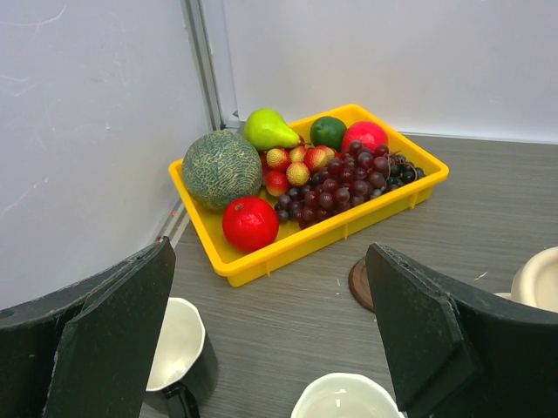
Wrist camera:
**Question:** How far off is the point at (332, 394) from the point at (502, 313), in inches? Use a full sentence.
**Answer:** Measured point to point, the point at (502, 313) and the point at (332, 394) are 8.8 in apart.

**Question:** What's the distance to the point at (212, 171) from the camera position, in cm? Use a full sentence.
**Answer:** Measured from the camera, the point at (212, 171) is 46.5 cm away.

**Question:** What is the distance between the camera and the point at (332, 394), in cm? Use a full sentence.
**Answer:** The estimated depth of the point at (332, 394) from the camera is 26.0 cm.

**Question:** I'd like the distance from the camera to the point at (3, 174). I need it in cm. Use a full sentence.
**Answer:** Looking through the camera, the point at (3, 174) is about 31.7 cm away.

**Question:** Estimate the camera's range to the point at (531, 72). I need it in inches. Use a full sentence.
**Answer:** From the viewpoint of this photo, the point at (531, 72) is 23.0 in away.

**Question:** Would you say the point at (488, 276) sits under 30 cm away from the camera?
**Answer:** no

